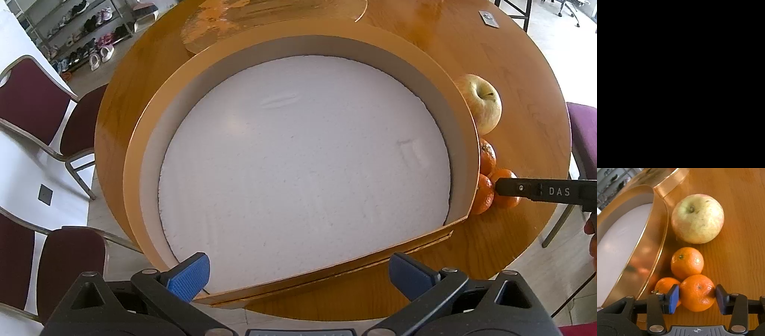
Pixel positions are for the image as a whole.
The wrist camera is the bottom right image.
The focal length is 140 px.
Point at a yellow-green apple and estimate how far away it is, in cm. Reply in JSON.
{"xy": [697, 219], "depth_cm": 17.2}
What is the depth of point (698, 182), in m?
0.332
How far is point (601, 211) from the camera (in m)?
0.346
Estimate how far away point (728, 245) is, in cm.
20.6
